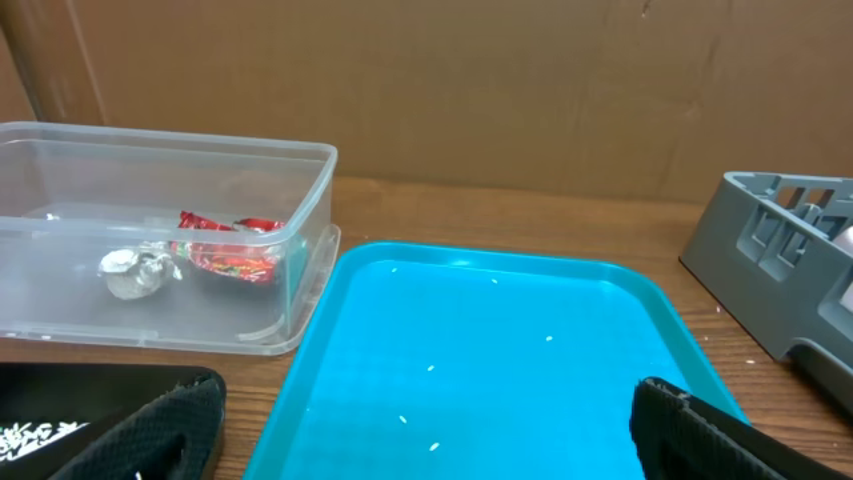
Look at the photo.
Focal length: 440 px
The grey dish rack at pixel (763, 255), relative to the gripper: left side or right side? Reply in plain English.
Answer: In the photo, the grey dish rack is found to the right of the gripper.
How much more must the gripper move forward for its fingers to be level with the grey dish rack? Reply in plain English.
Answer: The gripper's remaining advance to be level with the grey dish rack is 267 mm.
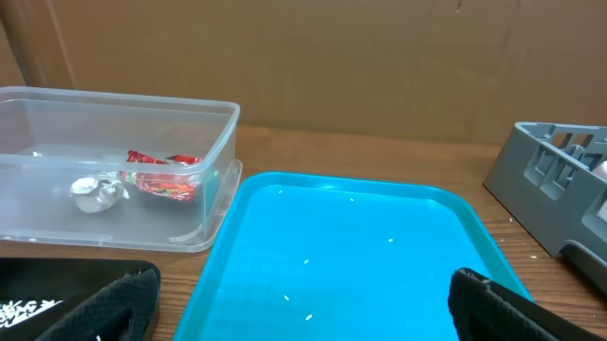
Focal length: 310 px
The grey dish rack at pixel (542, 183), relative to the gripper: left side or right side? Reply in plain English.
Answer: In the photo, the grey dish rack is found to the right of the gripper.
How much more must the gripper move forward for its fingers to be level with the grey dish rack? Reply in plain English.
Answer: The gripper's remaining advance to be level with the grey dish rack is 266 mm.
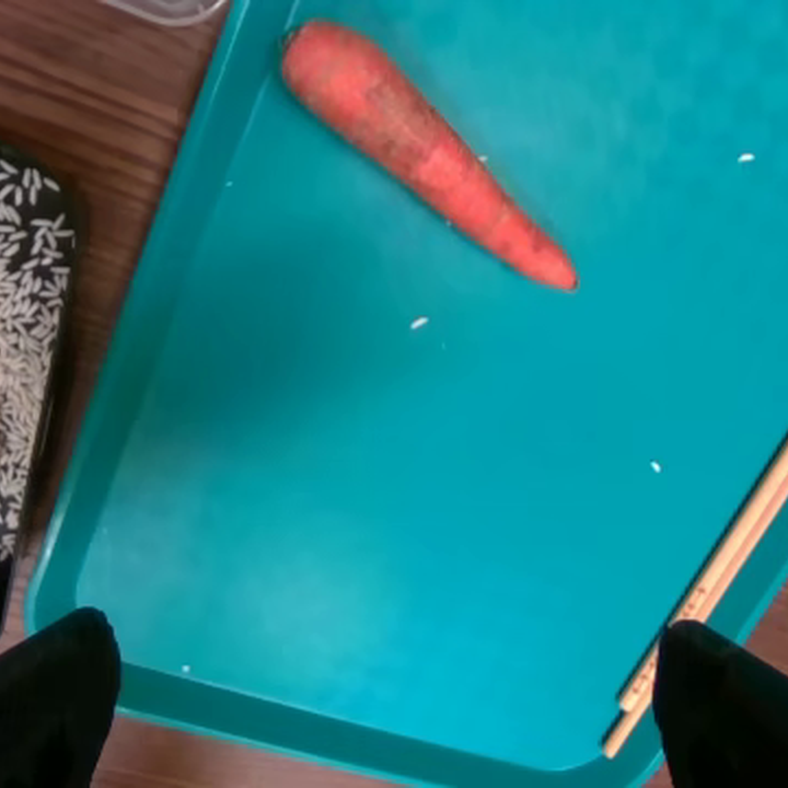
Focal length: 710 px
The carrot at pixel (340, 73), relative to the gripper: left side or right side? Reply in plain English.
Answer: In the photo, the carrot is found to the left of the gripper.
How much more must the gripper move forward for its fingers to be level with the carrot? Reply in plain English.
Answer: The gripper's remaining advance to be level with the carrot is 167 mm.
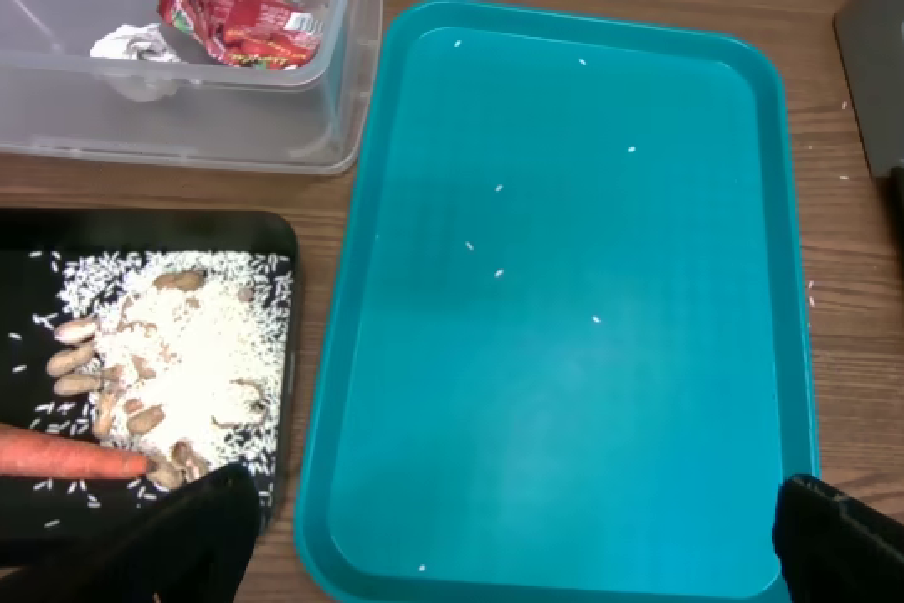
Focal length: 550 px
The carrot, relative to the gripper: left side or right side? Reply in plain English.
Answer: In the photo, the carrot is found to the left of the gripper.
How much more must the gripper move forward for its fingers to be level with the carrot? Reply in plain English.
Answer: The gripper's remaining advance to be level with the carrot is 145 mm.
